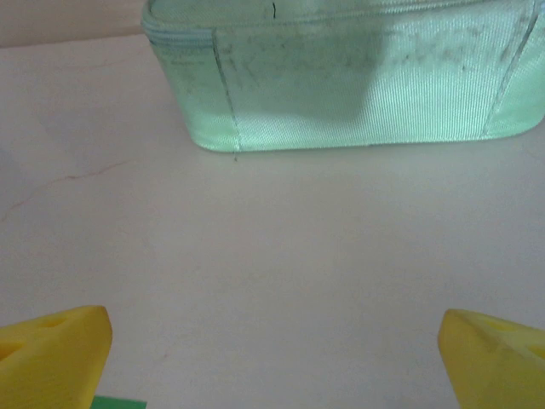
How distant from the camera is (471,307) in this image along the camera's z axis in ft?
0.505

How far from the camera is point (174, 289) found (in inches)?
7.12

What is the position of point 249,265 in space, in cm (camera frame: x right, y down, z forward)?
(-1.2, 3.3, 18.3)

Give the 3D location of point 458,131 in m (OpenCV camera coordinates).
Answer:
(0.117, -0.046, 0.207)

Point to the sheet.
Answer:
[117,403]

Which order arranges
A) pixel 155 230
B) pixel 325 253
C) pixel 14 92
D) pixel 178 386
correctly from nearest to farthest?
pixel 178 386
pixel 325 253
pixel 155 230
pixel 14 92

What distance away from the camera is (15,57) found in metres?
0.399

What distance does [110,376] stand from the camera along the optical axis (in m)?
0.157

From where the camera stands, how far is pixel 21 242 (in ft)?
0.709

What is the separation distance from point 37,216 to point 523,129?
32.5cm

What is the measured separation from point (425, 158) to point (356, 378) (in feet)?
0.458

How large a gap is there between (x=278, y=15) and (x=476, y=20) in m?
0.096

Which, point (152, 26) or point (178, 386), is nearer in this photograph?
point (178, 386)

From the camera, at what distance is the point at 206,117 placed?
0.723ft

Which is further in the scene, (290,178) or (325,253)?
(290,178)

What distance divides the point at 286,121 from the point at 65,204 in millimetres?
164

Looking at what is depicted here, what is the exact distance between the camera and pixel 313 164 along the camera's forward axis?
22.3 cm

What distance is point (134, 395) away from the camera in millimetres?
150
